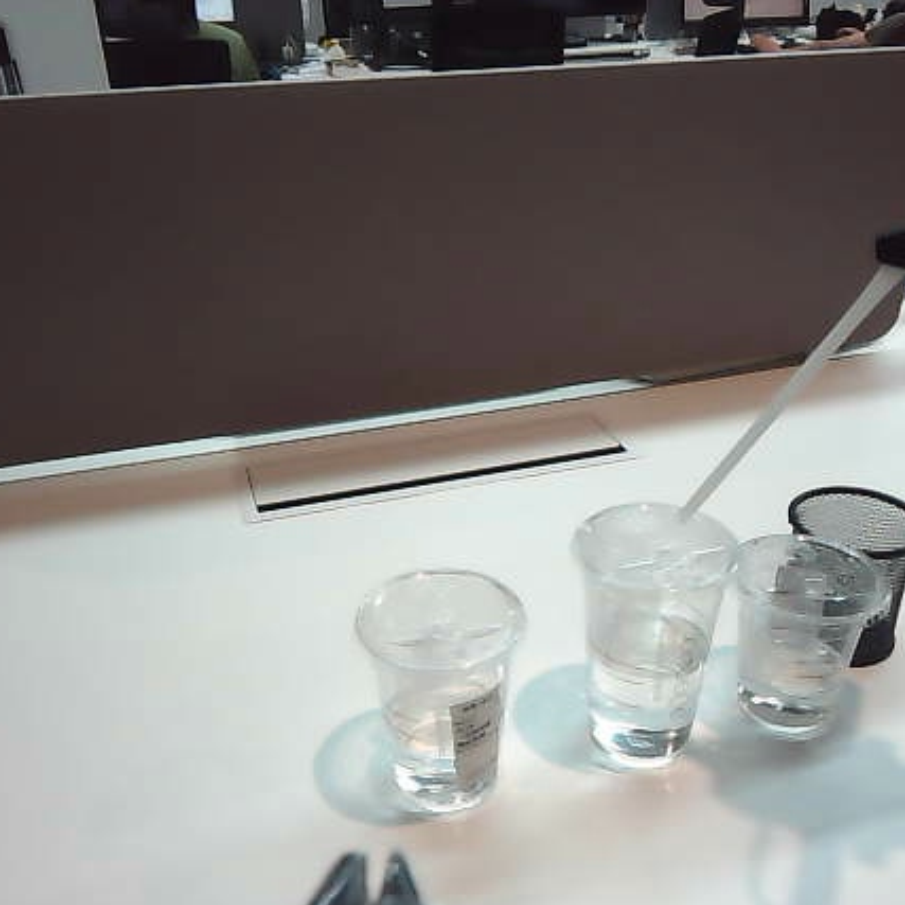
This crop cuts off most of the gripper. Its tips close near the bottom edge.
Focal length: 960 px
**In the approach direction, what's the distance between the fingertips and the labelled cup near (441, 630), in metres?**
0.366 metres from the fingertips.

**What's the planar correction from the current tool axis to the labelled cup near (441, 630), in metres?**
Move the gripper 0.008 metres left and 0.237 metres down.

